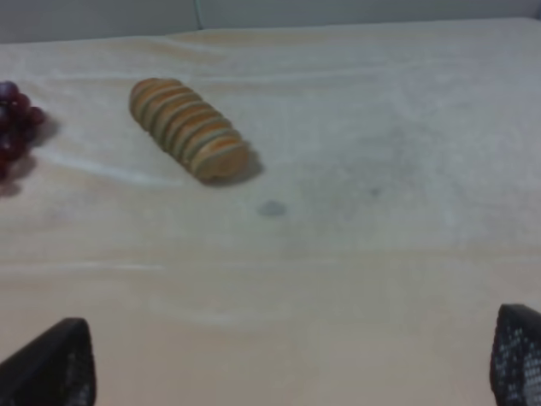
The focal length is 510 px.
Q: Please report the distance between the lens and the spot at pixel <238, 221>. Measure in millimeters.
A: The depth is 448 millimeters.
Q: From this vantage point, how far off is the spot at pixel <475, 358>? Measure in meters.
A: The spot at pixel <475, 358> sits about 0.360 meters away.
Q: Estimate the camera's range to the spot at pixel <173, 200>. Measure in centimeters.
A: Maybe 46.7 centimeters.
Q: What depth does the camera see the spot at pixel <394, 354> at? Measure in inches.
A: About 14.3 inches from the camera.
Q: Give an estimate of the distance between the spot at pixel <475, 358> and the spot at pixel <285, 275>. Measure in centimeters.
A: ~14.8 centimeters
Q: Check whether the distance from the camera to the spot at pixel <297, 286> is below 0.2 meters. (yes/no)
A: no
